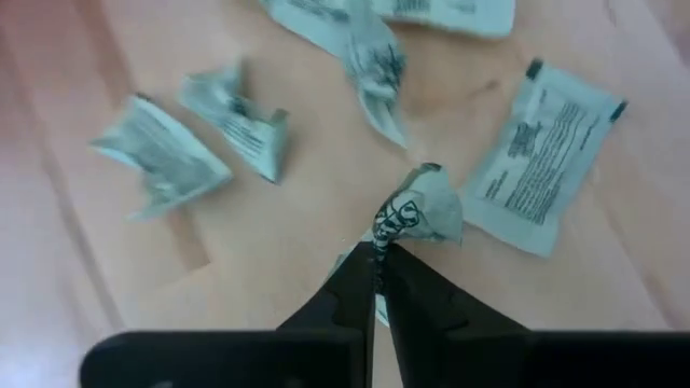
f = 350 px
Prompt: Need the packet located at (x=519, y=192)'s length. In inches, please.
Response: 2.3 inches

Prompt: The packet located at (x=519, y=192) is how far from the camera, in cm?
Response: 11.4 centimetres

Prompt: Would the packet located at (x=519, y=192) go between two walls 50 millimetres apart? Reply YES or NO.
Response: YES

